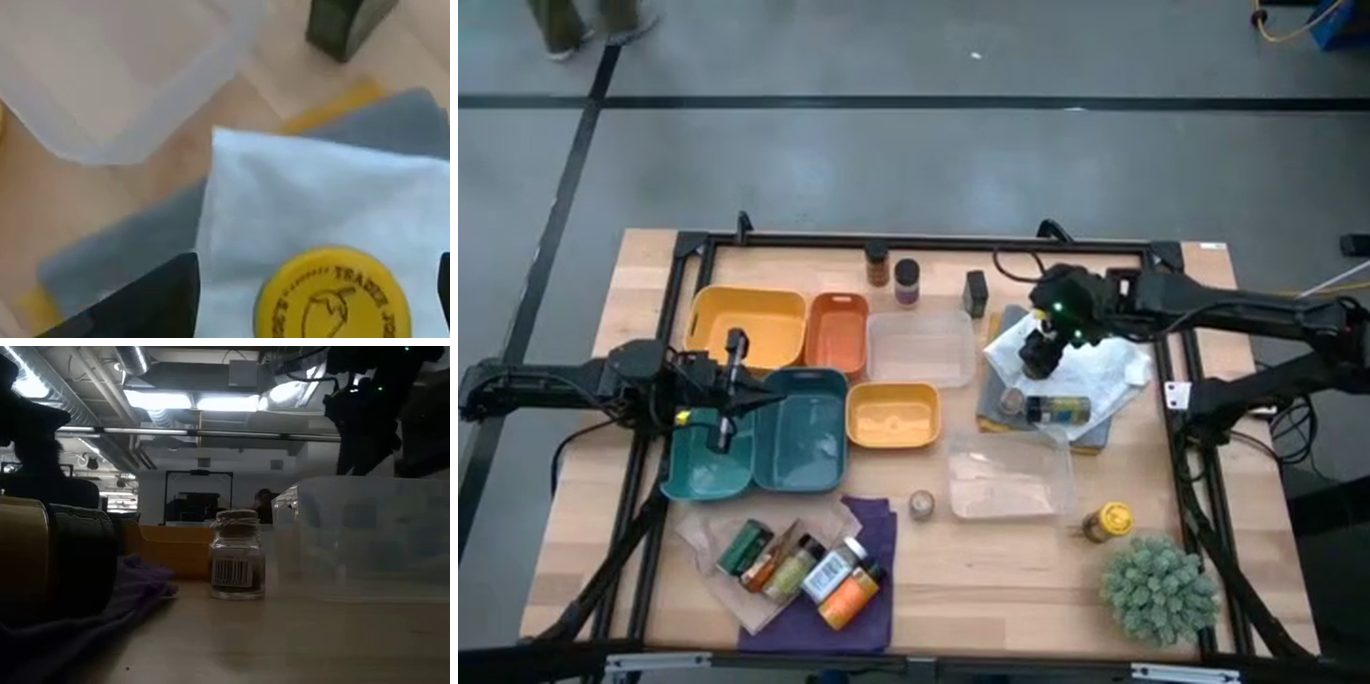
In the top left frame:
1. In this picture, how far from the camera is the yellow cap @ (x=334, y=324)? Measure in inches. Format: JSON
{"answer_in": 4.9}
2. How far is the spot at pixel (x=377, y=35) from where the picture was taken? Measure in inches. Format: JSON
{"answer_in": 10.6}
3. When you look at this picture and think about how far things are from the camera, which would you say is nearer, the spot at pixel (x=192, y=93) or the spot at pixel (x=273, y=229)? Format: JSON
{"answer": "spot at pixel (x=273, y=229)"}
4. Is it more than 20in from the camera to the spot at pixel (x=324, y=132)? Format: JSON
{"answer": false}
